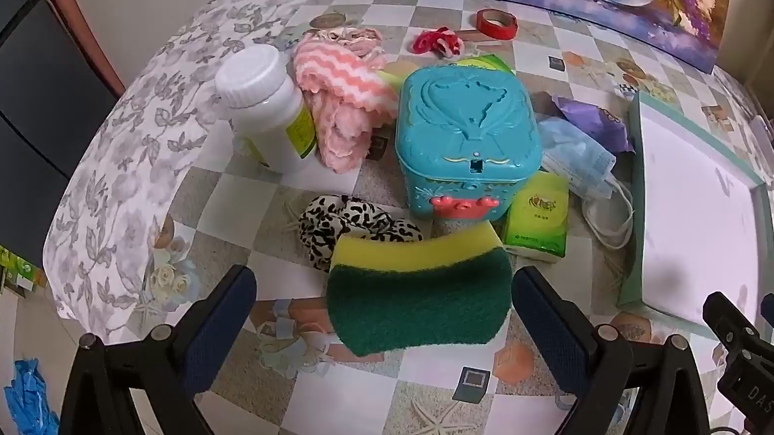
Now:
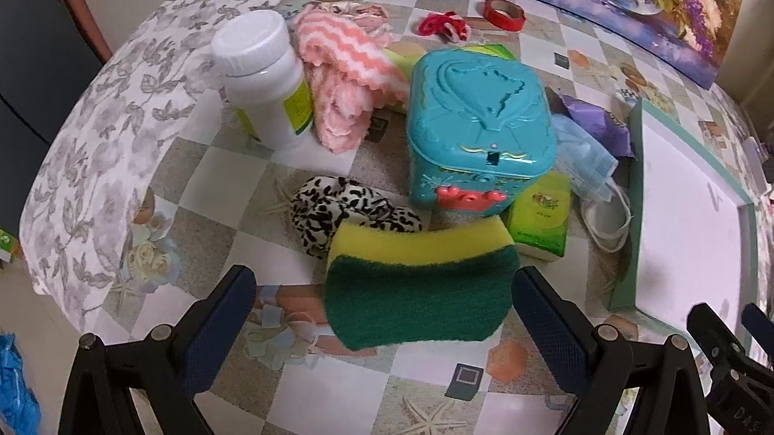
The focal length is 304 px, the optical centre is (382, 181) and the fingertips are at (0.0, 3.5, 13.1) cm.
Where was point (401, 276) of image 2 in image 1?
[394, 282]
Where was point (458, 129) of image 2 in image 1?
[440, 141]
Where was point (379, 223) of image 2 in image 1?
[379, 235]
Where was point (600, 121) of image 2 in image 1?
[595, 119]
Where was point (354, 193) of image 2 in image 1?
[355, 209]
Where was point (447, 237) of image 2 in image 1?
[438, 244]
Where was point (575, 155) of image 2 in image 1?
[572, 155]
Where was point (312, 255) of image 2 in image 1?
[319, 269]
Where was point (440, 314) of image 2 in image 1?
[437, 318]
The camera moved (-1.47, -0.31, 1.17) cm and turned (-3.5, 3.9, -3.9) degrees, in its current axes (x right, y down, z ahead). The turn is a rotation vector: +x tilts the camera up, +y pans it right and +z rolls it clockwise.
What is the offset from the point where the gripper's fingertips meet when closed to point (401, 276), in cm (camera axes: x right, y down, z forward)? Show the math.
Same point in image 1: (394, 282)
Lens distortion: small
With the camera's turn undone = (394, 282) rotated by (3.5, -3.9, 3.9) degrees = (367, 262)
Parallax in x = 367 − 401 = -34 px
Pixels from centre = 367 − 382 = -15 px
Depth = (focal length × move right − pixels from centre × move ahead) ÷ parallax = (304 × (-1.47) − (-15) × 1.17) ÷ (-34) = (-446.88 − (-17.55)) ÷ (-34) = -429.33 ÷ (-34) = 12.6 cm
Right of the camera ≈ 0.8 cm
Down from the camera ≈ 4.1 cm
Offset = (right, down, depth) − fingertips = (0.8, 4.1, 12.6) − (0.0, 3.5, 13.1) = (0.8, 0.6, -0.5) cm
Between the fingers? yes
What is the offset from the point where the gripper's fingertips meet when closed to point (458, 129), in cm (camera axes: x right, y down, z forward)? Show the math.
Same point in image 1: (440, 141)
Lens distortion: small
With the camera's turn undone = (440, 141) rotated by (3.5, -3.9, 3.9) degrees = (422, 126)
Parallax in x = 422 − 458 = -36 px
Pixels from centre = 422 − 382 = 40 px
Depth = (focal length × move right − pixels from centre × move ahead) ÷ parallax = (304 × (-1.47) − 40 × 1.17) ÷ (-36) = (-446.88 − 46.8) ÷ (-36) = -493.68 ÷ (-36) = 13.7 cm
Right of the camera = (x − centre x) × depth ÷ focal length = (458 − 382) × 13.7 ÷ 304 = 3.4 cm
Down from the camera = (y − centre y) × depth ÷ focal length = (129 − 181) × 13.7 ÷ 304 = -2.3 cm
Offset = (right, down, depth) − fingertips = (3.4, -2.3, 13.7) − (0.0, 3.5, 13.1) = (3.4, -5.8, 0.6) cm
Between the fingers? no
